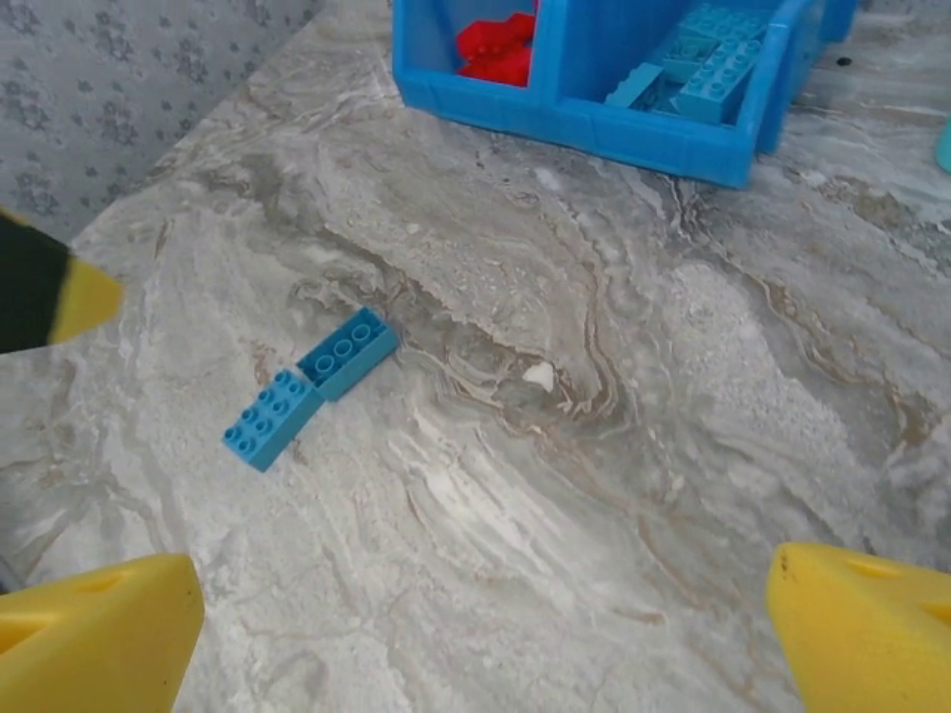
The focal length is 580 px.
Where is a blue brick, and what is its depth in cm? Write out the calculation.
Location: (345, 357)
Edge pixels: (314, 383), (383, 323)
Size in pixels = √((383 − 314)² + (383 − 323)²) = 91 px
True size ≈ 6.1 cm
Depth = focal length × true size / size in pixels = 580 × 6.1 / 91 = 38.9 cm
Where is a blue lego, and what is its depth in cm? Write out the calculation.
Location: (639, 89)
Edge pixels: (626, 78), (652, 104)
Size in pixels = √((652 − 626)² + (104 − 78)²) = 37 px
True size ≈ 2.8 cm
Depth = focal length × true size / size in pixels = 580 × 2.8 / 37 = 43.9 cm
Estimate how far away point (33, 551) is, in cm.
39.8
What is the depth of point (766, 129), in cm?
39.1
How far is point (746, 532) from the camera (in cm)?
29.0
